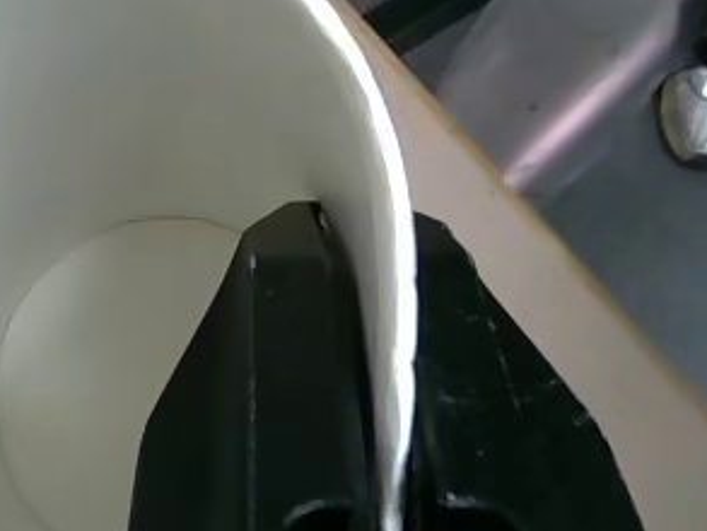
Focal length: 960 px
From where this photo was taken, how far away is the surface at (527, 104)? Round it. 47 cm
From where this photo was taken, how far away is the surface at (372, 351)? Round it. 7 cm
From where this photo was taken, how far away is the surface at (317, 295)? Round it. 7 cm
